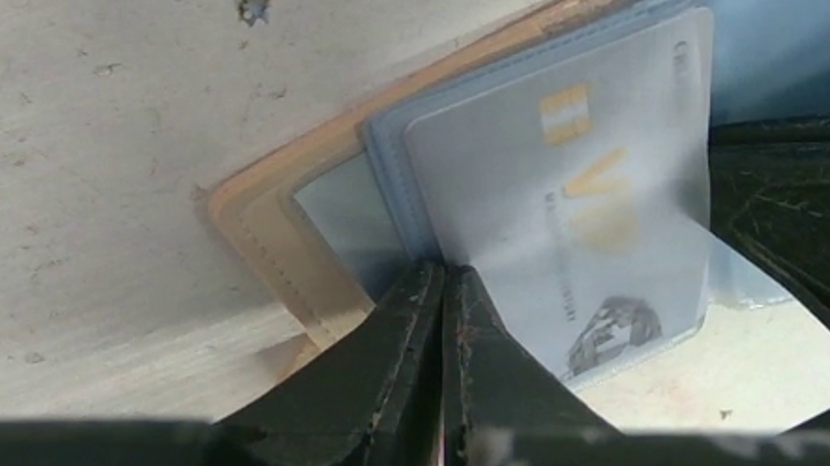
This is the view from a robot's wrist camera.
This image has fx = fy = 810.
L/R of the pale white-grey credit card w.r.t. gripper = right
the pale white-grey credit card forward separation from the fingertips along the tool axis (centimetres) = 1.2
